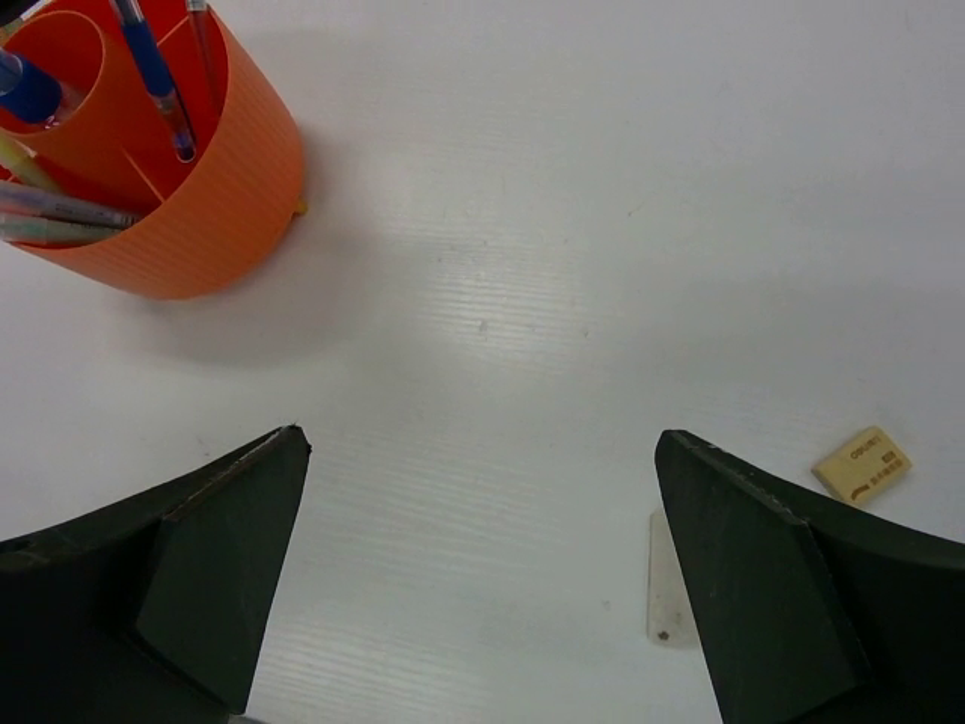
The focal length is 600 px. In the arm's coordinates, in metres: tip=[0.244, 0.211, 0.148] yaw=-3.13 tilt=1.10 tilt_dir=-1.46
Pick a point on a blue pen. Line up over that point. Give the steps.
Blue pen: pixel (139, 36)
Spot straight below the gripper: (539, 471)
Offset right in the picture ≈ -0.140 m
Offset up in the picture ≈ 0.163 m
Picture right, in the arm's axes = (cos(yaw), sin(yaw)) = (cos(-3.13), sin(-3.13)) = (-1.000, -0.012)
Picture up, in the arm's axes = (-sin(yaw), cos(yaw)) = (0.012, -1.000)
Move = offset right · picture right + offset up · picture up = -0.140 · (-1.000, -0.012) + 0.163 · (0.012, -1.000) = (0.142, -0.161) m
Target = tip + move = (0.244, 0.211) + (0.142, -0.161) = (0.386, 0.050) m
Distance to move = √(0.142² + (-0.161)²) = 0.215 m
Lined up before the move (within 0.02 m)? 0.215 ≥ 0.02, so no
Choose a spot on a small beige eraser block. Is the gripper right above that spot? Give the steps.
Small beige eraser block: pixel (869, 463)
Spot straight below the gripper: (539, 471)
Offset right in the picture ≈ 0.143 m
Offset up in the picture ≈ -0.001 m
Picture right, in the arm's axes = (cos(yaw), sin(yaw)) = (cos(-3.13), sin(-3.13)) = (-1.000, -0.012)
Picture up, in the arm's axes = (-sin(yaw), cos(yaw)) = (0.012, -1.000)
Move = offset right · picture right + offset up · picture up = 0.143 · (-1.000, -0.012) + (-0.001) · (0.012, -1.000) = (-0.143, -0.001) m
Target = tip + move = (0.244, 0.211) + (-0.143, -0.001) = (0.101, 0.210) m
Distance to move = √((-0.143)² + (-0.001)²) = 0.143 m
Lined up (within 0.02 m)? 0.143 ≥ 0.02, so no
